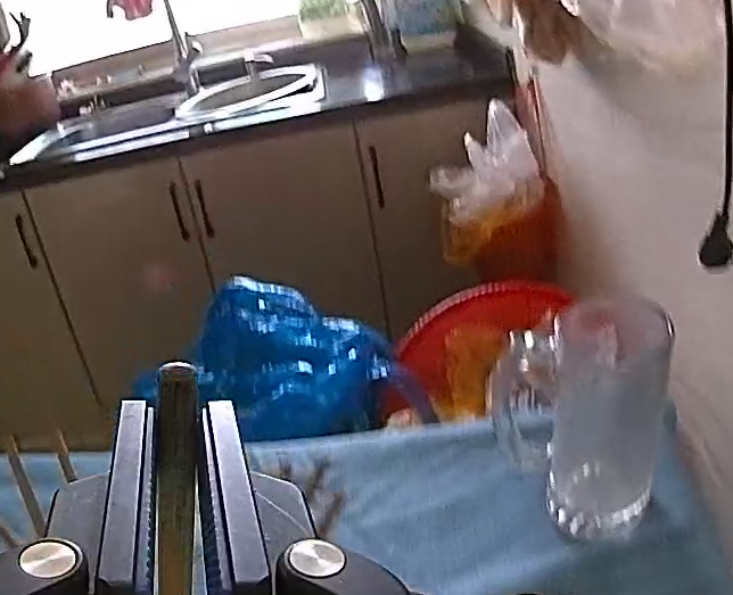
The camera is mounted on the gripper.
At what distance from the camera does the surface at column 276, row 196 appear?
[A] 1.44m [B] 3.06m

A

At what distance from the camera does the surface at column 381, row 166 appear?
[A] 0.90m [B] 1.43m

B

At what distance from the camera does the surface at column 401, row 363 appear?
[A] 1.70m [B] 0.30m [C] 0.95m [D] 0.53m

C

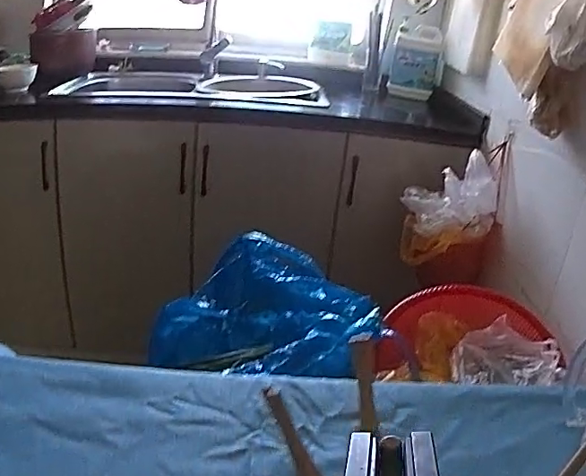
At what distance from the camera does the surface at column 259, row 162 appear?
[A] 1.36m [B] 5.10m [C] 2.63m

A

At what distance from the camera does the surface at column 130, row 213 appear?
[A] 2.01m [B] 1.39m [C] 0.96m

B

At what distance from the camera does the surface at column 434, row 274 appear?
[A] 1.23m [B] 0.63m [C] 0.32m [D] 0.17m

A

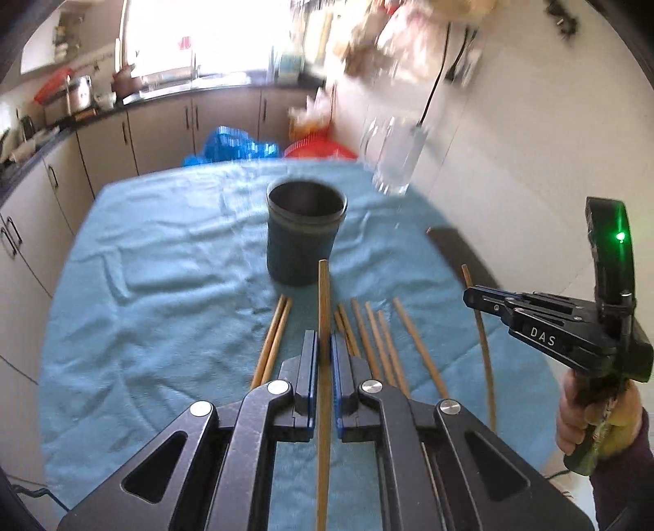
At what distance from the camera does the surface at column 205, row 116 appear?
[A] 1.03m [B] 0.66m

A

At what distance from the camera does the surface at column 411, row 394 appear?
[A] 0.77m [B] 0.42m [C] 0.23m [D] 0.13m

C

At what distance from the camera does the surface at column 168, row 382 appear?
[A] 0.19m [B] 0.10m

A

